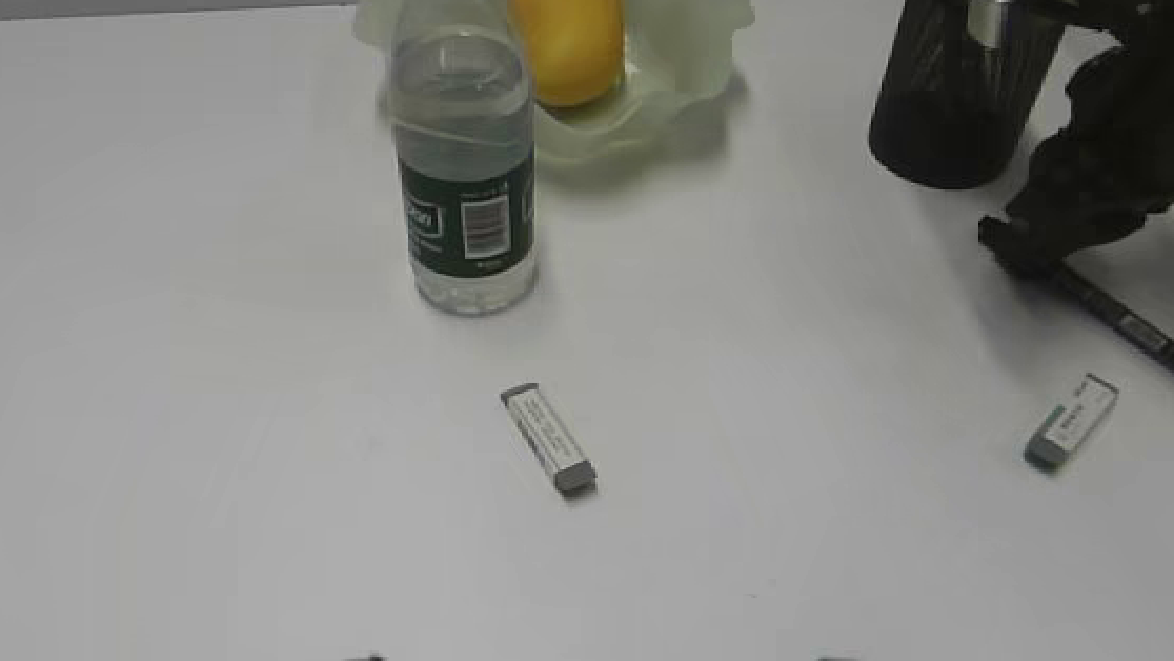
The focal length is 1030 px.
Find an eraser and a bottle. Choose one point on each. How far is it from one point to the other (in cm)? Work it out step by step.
Eraser: at (1067, 426), depth ≈ 43.8 cm
Bottle: at (459, 83), depth ≈ 40.3 cm
Gap in the image plane ≈ 28.4 cm
Depth gap = 43.8 − 40.3 = 3.5 cm
Straight-line distance = √(gap in the image plane² + depth gap²) = √(28.4² + 3.5²) = 28.6 cm
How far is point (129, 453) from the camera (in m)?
0.430
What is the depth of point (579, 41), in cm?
55.2
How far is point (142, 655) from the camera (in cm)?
37.3
